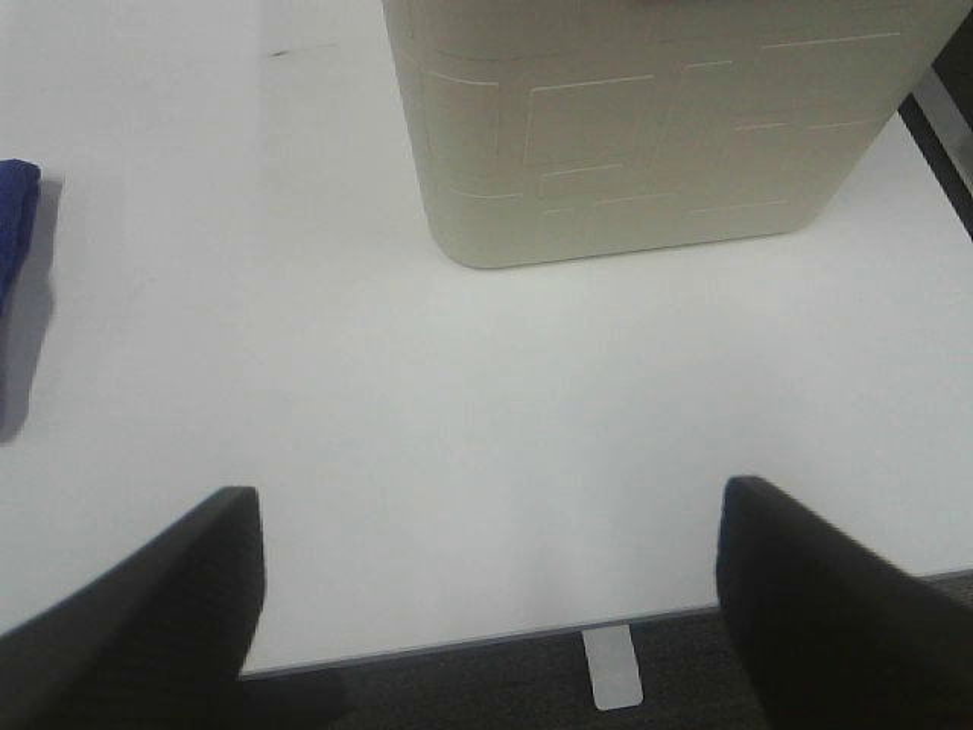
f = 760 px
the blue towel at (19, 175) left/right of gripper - Left
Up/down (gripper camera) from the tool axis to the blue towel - Up
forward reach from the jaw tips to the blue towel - 30 centimeters
